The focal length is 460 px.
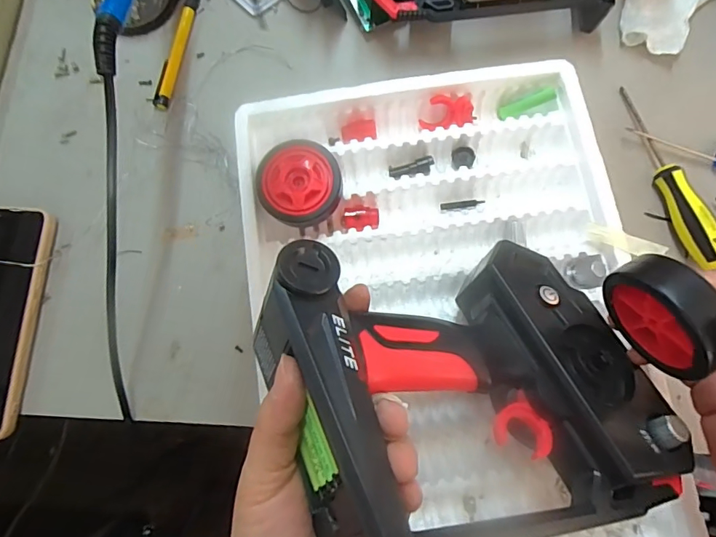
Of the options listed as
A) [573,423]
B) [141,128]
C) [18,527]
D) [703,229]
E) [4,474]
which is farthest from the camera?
[4,474]

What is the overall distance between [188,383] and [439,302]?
0.623 ft

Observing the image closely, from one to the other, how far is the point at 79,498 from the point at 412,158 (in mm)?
575

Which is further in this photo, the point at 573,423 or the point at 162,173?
the point at 162,173

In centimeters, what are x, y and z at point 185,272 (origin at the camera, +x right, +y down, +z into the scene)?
(-13.1, 0.1, 35.0)

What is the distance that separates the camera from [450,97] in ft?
1.083

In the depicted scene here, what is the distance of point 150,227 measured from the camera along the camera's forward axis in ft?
1.162

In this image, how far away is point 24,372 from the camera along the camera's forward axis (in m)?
0.336

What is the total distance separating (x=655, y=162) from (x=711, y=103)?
0.263ft

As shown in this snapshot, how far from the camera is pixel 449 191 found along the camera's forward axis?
33.6 centimetres

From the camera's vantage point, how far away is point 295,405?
0.190m

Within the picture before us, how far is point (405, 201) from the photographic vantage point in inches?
13.47

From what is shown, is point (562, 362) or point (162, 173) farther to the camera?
point (162, 173)

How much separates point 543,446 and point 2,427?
0.344 metres

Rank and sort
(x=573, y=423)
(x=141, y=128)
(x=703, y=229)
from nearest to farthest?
(x=573, y=423) → (x=703, y=229) → (x=141, y=128)

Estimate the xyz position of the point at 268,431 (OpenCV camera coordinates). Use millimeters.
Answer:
(-36, 65, 194)

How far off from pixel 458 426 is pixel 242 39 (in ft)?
1.119

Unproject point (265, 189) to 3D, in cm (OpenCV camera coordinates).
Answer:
(-6.1, -5.4, 30.2)

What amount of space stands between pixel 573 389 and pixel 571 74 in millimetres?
224

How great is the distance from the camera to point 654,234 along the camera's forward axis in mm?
341

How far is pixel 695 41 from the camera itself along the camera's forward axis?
35.8 centimetres

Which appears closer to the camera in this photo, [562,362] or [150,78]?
[562,362]

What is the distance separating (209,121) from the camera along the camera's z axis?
35.9cm
